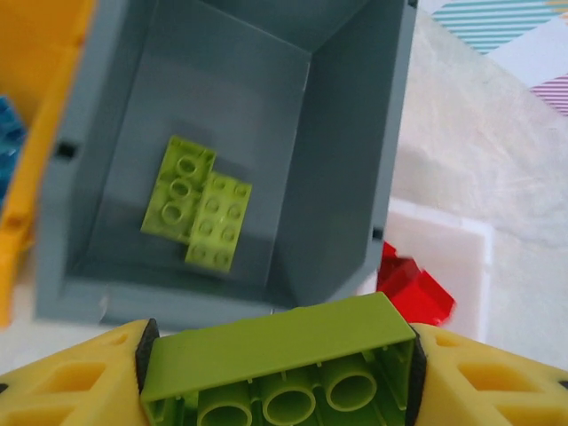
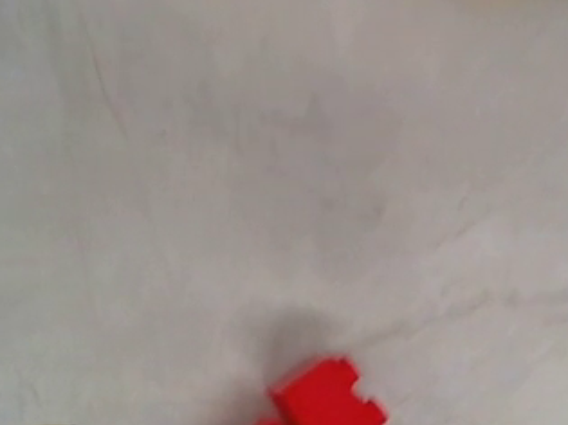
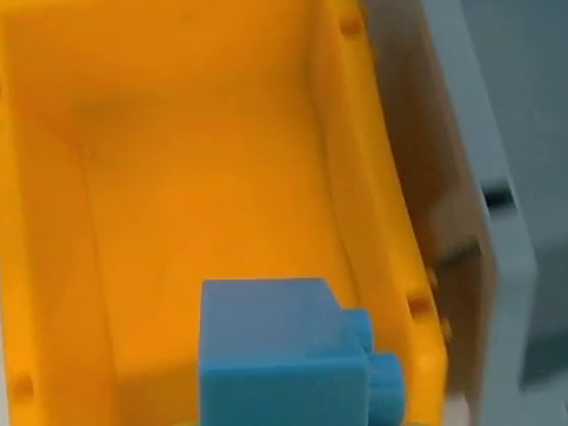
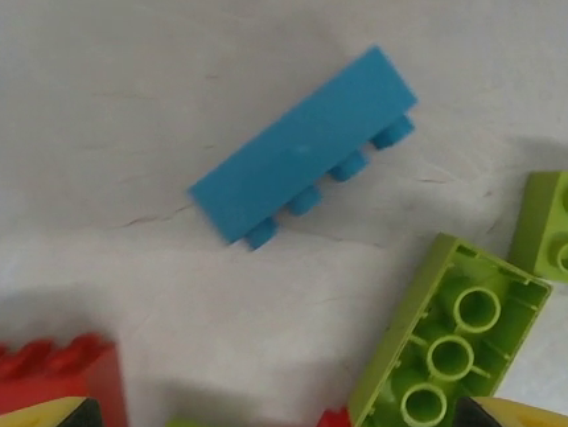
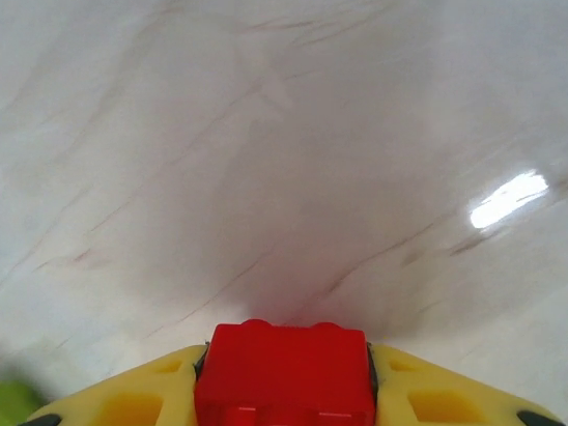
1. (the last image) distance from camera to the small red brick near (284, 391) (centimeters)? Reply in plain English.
That's 7.2 centimeters.
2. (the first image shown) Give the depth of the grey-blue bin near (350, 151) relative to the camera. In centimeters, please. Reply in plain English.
About 21.5 centimeters.
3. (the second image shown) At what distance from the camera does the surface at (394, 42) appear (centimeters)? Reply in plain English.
27.4 centimeters or so.
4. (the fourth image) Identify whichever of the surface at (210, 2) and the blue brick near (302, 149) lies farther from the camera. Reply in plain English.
Probably the surface at (210, 2).
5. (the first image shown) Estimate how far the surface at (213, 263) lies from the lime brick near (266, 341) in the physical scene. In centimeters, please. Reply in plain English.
Best guess: 16.5 centimeters.
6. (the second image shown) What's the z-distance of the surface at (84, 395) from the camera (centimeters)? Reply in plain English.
23.3 centimeters.
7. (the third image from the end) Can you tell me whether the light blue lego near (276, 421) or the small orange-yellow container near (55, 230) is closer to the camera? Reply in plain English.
The closer one is the light blue lego.
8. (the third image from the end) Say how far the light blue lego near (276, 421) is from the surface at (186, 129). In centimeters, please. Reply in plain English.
I'd say 21.5 centimeters.
